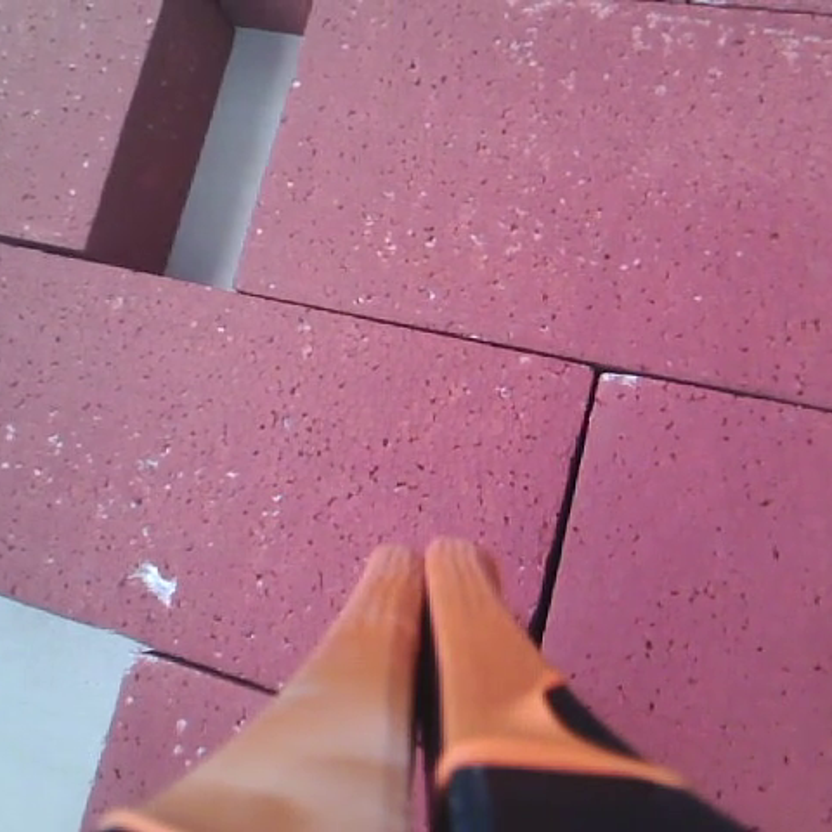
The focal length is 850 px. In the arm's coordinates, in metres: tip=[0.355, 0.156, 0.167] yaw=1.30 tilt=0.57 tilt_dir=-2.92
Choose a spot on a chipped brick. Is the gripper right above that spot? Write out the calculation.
Chipped brick: pixel (227, 451)
Spot straight below the gripper: (555, 552)
Offset right in the image ≈ -0.109 m
Offset up in the image ≈ 0.029 m
Image right, in the arm's axes = (cos(yaw), sin(yaw)) = (cos(1.30), sin(1.30)) = (0.267, 0.964)
Image up, in the arm's axes = (-sin(yaw), cos(yaw)) = (-0.964, 0.267)
Move = offset right × image right + offset up × image up = -0.109 × (0.267, 0.964) + 0.029 × (-0.964, 0.267) = (-0.057, -0.097) m
Target = tip + move = (0.355, 0.156) + (-0.057, -0.097) = (0.298, 0.059) m
Length of the move = √((-0.057)² + (-0.097)²) = 0.113 m
Lined up (within 0.02 m)? 0.113 ≥ 0.02, so no
